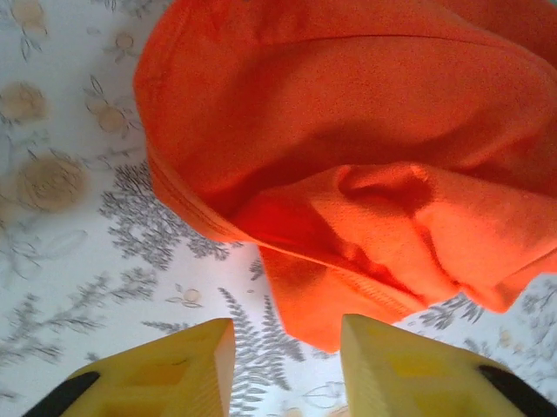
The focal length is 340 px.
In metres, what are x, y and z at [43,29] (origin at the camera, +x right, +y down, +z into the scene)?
(-0.116, -0.087, 0.163)

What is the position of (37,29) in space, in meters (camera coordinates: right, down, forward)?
(-0.118, -0.087, 0.162)

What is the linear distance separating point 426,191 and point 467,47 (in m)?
0.098

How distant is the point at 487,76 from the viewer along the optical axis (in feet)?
0.582

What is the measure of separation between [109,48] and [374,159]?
14.9 centimetres

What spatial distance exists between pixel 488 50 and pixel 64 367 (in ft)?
0.889

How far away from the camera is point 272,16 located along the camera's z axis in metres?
0.192

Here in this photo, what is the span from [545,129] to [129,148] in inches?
8.46

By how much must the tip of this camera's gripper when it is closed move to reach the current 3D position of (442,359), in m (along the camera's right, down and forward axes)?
(0.030, -0.004, -0.027)

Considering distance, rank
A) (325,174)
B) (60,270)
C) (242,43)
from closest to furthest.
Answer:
(325,174) → (60,270) → (242,43)

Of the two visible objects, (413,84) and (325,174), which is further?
(413,84)

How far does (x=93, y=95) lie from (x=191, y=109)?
4.9cm

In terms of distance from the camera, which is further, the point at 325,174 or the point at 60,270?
the point at 60,270

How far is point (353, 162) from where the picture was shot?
0.567ft

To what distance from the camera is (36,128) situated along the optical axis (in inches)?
6.36

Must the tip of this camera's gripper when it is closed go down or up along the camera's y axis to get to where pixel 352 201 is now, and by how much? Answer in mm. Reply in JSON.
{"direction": "up", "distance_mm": 37}

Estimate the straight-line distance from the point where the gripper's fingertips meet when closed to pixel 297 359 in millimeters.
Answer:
130

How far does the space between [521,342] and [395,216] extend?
9.68 inches

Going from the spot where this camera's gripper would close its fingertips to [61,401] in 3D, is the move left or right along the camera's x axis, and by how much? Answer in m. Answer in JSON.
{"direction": "left", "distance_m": 0.039}

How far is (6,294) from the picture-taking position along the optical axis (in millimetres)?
156

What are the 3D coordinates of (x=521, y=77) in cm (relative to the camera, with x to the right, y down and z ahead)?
(12.6, -6.9, 17.6)

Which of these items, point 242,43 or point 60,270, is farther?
point 242,43

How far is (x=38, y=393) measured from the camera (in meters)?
0.161

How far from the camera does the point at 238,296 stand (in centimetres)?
19.6

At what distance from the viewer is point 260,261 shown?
201 mm

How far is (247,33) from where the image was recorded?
0.190 m

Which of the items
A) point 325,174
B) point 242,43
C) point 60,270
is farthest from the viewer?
point 242,43
